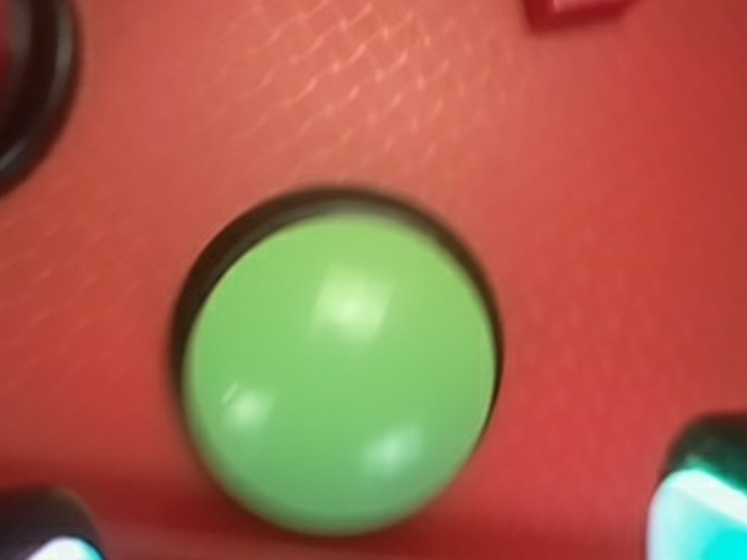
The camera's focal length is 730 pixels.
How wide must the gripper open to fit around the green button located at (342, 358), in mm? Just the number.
74
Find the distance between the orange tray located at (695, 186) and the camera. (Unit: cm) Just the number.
20.9
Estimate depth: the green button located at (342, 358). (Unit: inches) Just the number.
6.4
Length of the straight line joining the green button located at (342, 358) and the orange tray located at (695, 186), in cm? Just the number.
11.7
